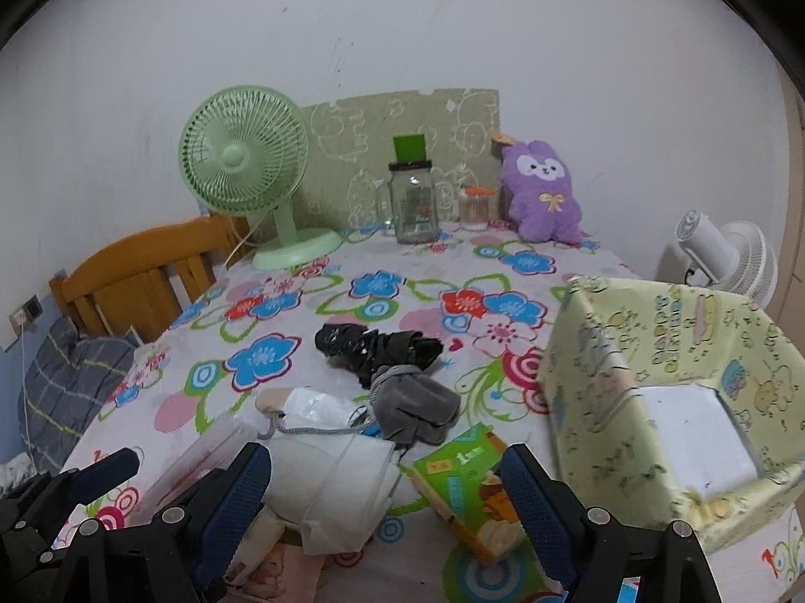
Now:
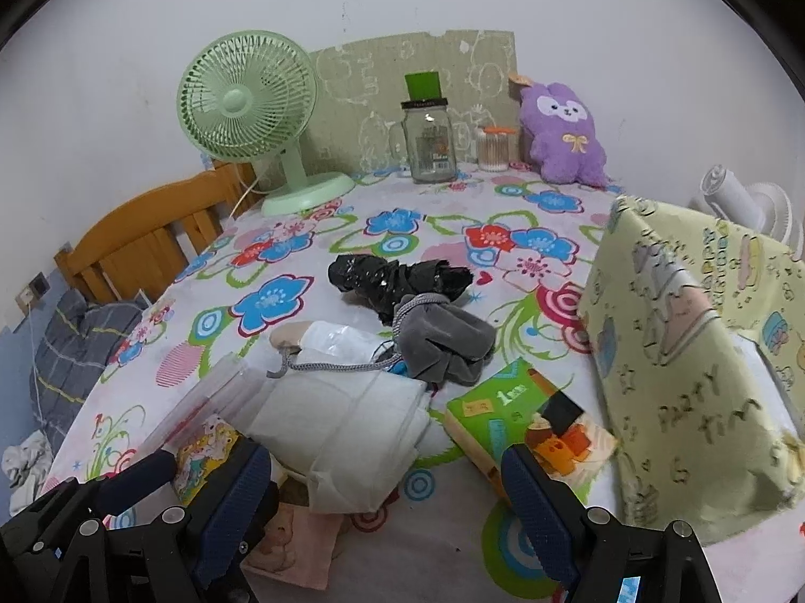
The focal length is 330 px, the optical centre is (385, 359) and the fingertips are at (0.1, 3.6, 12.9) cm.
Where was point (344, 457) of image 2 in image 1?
[330, 507]
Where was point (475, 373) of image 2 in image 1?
[440, 435]
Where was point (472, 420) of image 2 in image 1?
[435, 477]
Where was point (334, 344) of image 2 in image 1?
[314, 409]
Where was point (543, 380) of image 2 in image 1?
[498, 442]
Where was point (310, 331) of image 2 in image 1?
[292, 397]
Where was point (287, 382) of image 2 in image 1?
[276, 443]
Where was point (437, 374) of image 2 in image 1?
[407, 436]
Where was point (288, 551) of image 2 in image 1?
[279, 581]
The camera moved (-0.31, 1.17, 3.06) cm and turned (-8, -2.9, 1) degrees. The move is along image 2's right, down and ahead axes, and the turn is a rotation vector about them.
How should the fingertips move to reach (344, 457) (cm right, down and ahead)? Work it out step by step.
Same point in image 1: (330, 507)
Lens distortion: small
With the camera's turn undone = (330, 507) rotated by (8, 2.9, -1) degrees = (351, 455)
Parallax in x = 351 - 344 = 7 px, too small to triangulate
Depth ≈ 14.1 cm
Right of the camera ≈ -1.8 cm
Down from the camera ≈ 4.4 cm
From the fingertips = (right, down, depth) - fingertips = (-1.8, 4.4, 14.1) - (0.1, 3.6, 12.9) = (-1.9, 0.8, 1.2) cm
Is that point where the fingertips would close? maybe
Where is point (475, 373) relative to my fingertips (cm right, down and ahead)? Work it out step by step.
Same point in image 1: (440, 435)
Lens distortion: small
With the camera's turn undone = (440, 435) rotated by (8, 2.9, -1) degrees = (457, 387)
Parallax in x = 457 - 475 = -18 px
Pixels from centre = 457 - 385 = 72 px
Depth = (focal length * move right - pixels from centre * move ahead) / parallax = (330 * (-0.31) - 72 * 3.06) / (-18) = (-102.3 - 220.32) / (-18) = -322.62 / (-18) = 17.9 cm
Right of the camera = (x - centre x) * depth / focal length = (475 - 385) * 17.9 / 330 = 4.9 cm
Down from the camera = (y - centre y) * depth / focal length = (373 - 359) * 17.9 / 330 = 0.8 cm
From the fingertips = (right, down, depth) - fingertips = (4.9, 0.8, 17.9) - (0.1, 3.6, 12.9) = (4.8, -2.8, 5.0) cm
Is that point where the fingertips would close? no
